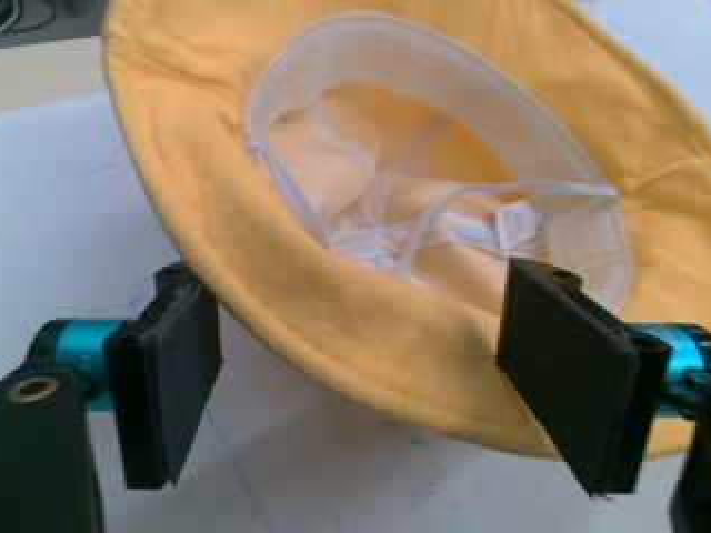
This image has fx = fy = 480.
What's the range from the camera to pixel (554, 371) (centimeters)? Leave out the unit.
9.1
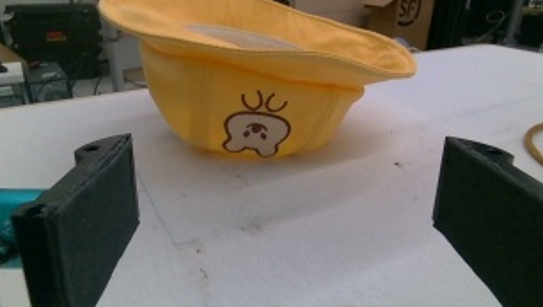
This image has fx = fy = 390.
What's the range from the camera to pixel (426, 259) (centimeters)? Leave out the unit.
19.8
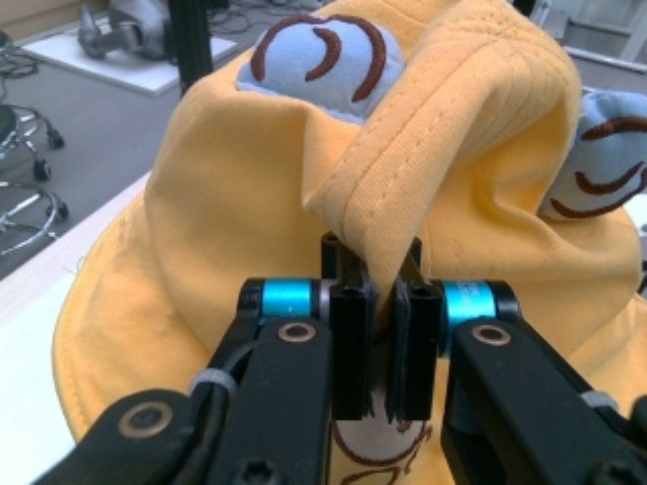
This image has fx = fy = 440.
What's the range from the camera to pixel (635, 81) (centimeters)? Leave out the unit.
263.5
